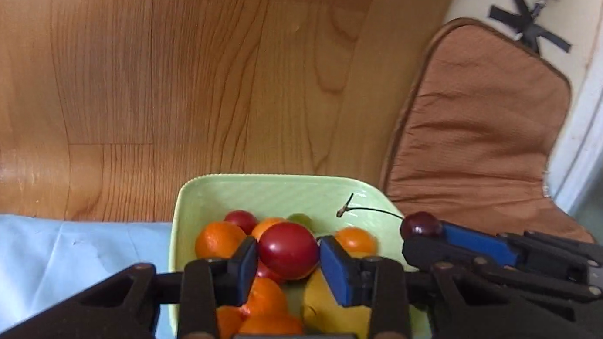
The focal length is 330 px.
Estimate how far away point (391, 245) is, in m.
0.239
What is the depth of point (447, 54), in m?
0.287
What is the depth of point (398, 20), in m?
0.259
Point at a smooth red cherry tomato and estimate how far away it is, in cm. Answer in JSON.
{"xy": [288, 249], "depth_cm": 14.5}
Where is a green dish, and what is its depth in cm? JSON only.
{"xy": [269, 189], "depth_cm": 26.9}
